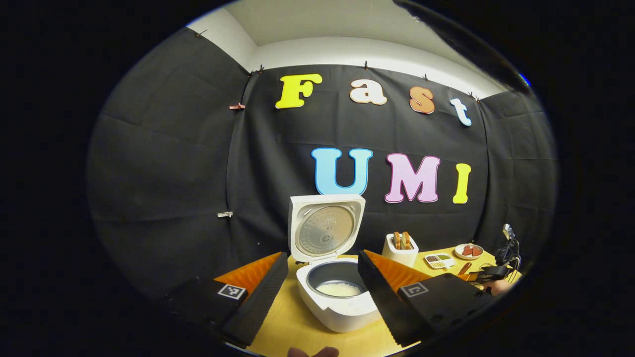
I'm trying to figure out how much farther back the surface at (x=451, y=203) is than the rice cooker at (x=340, y=297). Any idea?
approx. 46.8 cm
Which of these two is further from the camera: the surface at (x=291, y=246), the surface at (x=222, y=190)?
the surface at (x=222, y=190)
I need the actual distance from the surface at (x=228, y=163) to the rice cooker at (x=340, y=297), not the on-screen one.
approx. 93.0 cm
